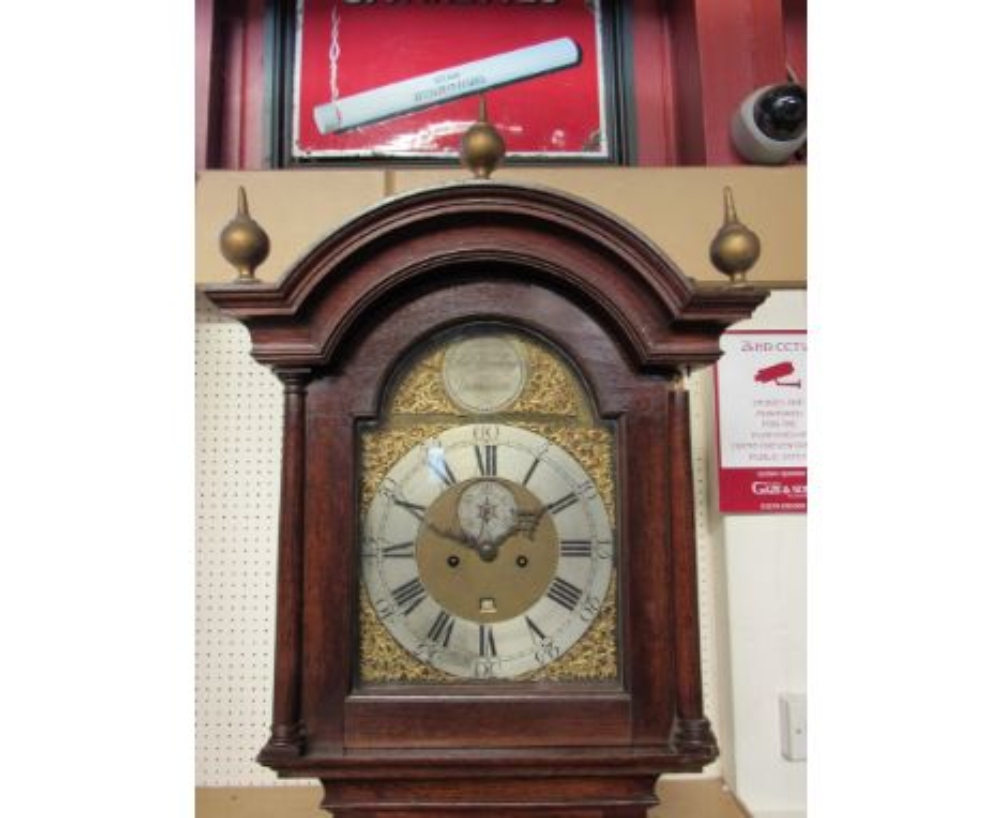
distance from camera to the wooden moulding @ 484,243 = 121 centimetres.
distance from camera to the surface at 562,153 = 170 centimetres.
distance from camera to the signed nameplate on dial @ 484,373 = 124 centimetres.
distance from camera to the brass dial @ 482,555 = 122 centimetres.
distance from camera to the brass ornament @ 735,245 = 119 centimetres.
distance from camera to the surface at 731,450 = 156 centimetres.
